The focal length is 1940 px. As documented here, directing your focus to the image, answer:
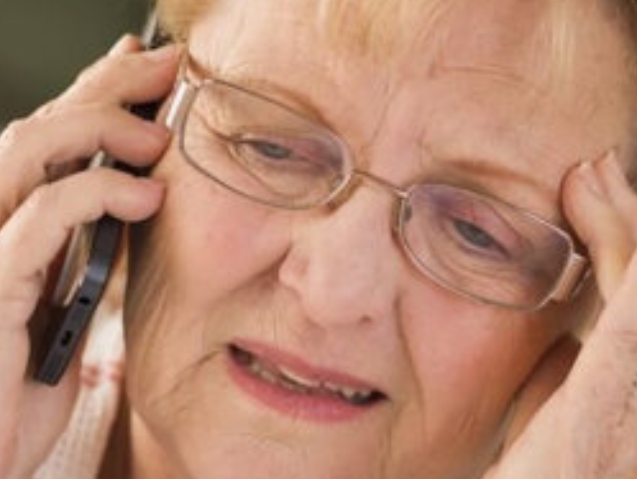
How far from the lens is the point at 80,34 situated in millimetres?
2834

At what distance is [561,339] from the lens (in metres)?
1.18

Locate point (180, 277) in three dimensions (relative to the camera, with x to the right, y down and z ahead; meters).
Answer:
(-0.08, 0.02, 1.11)

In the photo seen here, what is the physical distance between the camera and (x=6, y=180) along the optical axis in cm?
114

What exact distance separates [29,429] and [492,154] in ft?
1.03

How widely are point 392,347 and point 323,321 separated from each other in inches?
1.9

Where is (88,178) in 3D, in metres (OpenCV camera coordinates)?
(-0.13, -0.04, 1.11)

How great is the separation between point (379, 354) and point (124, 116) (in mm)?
208

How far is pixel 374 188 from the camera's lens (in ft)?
3.54

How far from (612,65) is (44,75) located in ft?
5.79

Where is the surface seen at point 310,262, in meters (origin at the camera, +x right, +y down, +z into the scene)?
(0.00, 0.01, 1.07)

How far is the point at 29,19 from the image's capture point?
9.07ft

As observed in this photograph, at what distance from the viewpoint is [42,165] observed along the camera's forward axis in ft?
3.75

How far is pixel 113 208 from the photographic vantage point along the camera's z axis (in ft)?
3.63

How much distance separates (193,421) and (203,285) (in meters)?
0.08

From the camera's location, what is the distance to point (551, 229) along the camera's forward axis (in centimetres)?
110

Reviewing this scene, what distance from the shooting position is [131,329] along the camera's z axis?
1140 millimetres

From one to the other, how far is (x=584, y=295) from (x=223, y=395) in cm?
22
